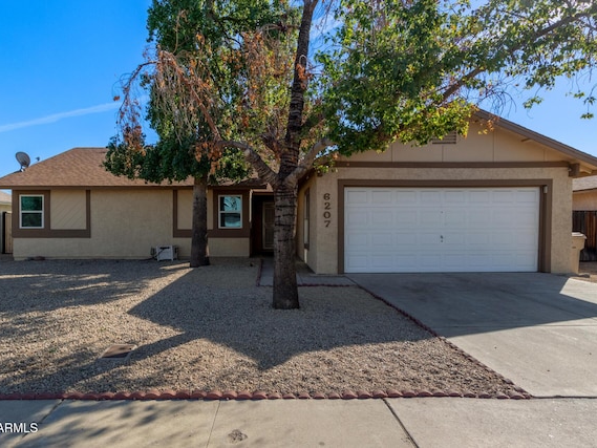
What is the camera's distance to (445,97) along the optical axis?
6439 mm

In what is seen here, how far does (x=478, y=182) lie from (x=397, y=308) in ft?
19.1

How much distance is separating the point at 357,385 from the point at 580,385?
229cm

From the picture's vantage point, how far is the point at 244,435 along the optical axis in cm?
303

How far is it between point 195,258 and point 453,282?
7.69 m

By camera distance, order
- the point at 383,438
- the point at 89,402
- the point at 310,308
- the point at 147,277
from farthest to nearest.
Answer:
the point at 147,277
the point at 310,308
the point at 89,402
the point at 383,438

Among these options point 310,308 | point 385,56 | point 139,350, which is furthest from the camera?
point 310,308

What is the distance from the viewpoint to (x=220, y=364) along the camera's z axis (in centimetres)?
436

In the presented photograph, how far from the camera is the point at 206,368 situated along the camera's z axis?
425cm

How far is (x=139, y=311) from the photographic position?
6.85 meters

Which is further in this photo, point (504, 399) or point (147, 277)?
point (147, 277)

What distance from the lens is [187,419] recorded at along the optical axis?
3272 millimetres

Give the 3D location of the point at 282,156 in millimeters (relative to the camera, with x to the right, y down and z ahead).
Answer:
(-268, -1136, 6590)

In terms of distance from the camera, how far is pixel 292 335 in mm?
5398

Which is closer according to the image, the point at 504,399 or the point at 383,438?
the point at 383,438

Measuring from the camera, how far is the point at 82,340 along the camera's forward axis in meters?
5.25

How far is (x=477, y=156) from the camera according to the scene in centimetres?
1091

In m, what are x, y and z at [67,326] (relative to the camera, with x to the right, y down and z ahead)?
(-3.47, 1.55, 5.86)

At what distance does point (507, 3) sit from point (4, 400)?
8148mm

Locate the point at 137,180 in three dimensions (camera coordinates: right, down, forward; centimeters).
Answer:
(-609, -163, 1477)

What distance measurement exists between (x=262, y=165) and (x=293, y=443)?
4.62m

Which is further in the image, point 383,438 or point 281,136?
point 281,136

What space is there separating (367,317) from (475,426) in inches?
126
